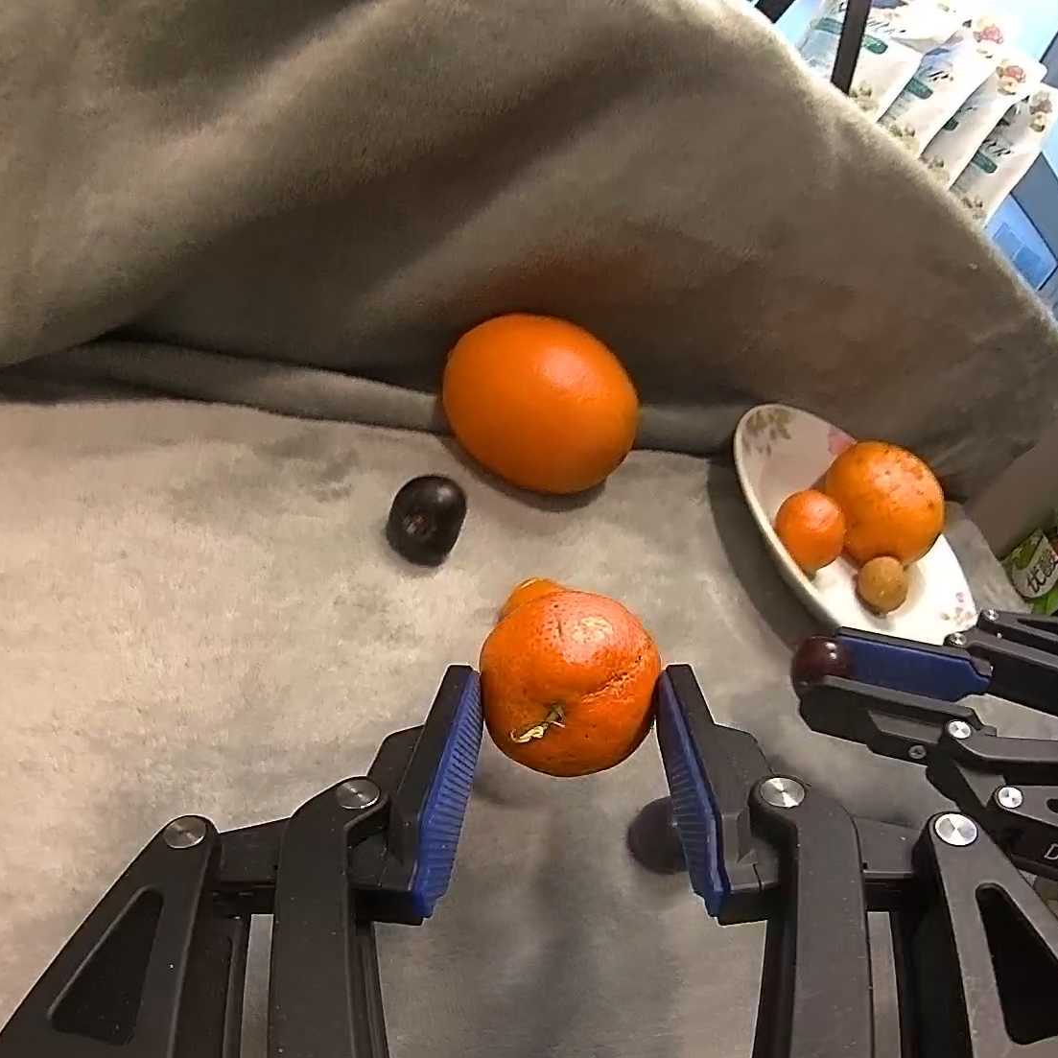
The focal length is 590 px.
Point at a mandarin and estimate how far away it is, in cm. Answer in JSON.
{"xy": [568, 683], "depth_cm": 11.0}
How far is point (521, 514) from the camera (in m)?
0.220
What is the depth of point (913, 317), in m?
0.269
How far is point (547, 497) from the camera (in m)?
0.232
